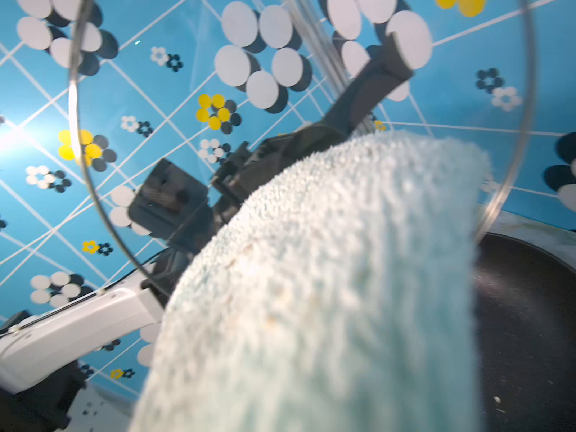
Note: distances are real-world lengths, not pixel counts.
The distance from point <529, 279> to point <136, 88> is 789mm.
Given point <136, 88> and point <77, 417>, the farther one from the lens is point <136, 88>.
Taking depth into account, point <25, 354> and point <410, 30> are 635mm apart.
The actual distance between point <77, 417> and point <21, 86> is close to 557mm.
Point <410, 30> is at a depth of 378mm.
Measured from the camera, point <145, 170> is 578mm away.
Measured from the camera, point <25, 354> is 257mm away.
